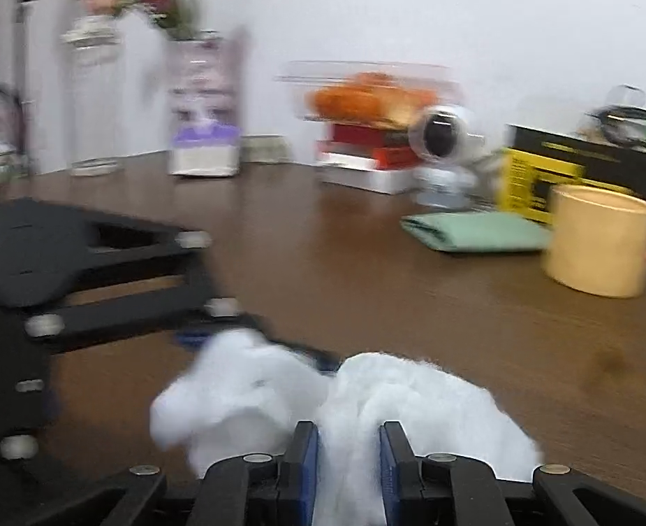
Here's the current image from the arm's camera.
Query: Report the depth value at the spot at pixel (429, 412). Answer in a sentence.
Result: The spot at pixel (429, 412) is at a depth of 15.4 centimeters.
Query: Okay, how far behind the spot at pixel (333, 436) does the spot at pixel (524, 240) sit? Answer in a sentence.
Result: The range offset of the spot at pixel (524, 240) beyond the spot at pixel (333, 436) is 35.3 centimeters.
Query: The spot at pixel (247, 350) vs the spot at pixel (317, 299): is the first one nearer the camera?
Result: Yep.
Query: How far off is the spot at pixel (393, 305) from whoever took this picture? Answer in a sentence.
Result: The estimated depth of the spot at pixel (393, 305) from the camera is 38.5 centimeters.
